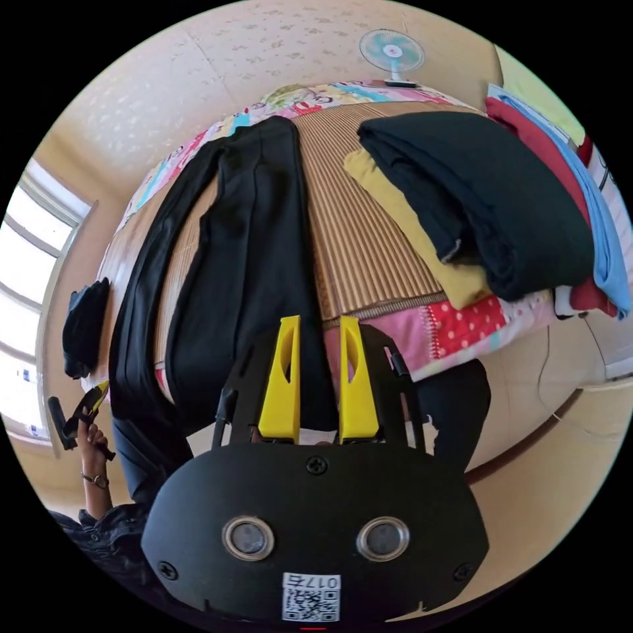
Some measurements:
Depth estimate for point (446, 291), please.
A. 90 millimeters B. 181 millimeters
B. 181 millimeters
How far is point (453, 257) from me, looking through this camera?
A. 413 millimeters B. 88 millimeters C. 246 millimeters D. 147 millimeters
D. 147 millimeters
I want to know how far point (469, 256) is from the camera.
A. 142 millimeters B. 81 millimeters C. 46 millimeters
A. 142 millimeters
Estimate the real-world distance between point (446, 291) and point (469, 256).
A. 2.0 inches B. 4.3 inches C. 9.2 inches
A. 2.0 inches
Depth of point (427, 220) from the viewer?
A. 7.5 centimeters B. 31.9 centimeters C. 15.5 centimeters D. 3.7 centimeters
C. 15.5 centimeters
